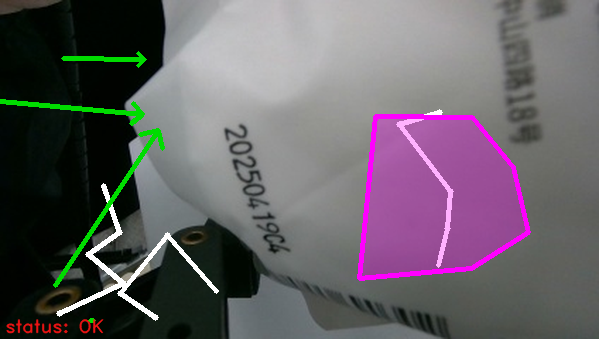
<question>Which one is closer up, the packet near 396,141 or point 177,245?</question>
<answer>The packet near 396,141.</answer>
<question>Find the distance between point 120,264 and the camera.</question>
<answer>47.5 in.</answer>
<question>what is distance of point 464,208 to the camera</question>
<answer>2.0 in.</answer>
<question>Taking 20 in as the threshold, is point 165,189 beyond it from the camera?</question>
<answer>No.</answer>
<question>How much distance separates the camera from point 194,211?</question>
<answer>9.5 in.</answer>
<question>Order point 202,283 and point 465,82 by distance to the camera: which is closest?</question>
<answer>Point 465,82.</answer>
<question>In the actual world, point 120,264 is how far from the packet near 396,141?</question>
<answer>55.7 in.</answer>
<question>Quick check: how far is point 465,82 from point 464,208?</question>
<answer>0.8 in.</answer>
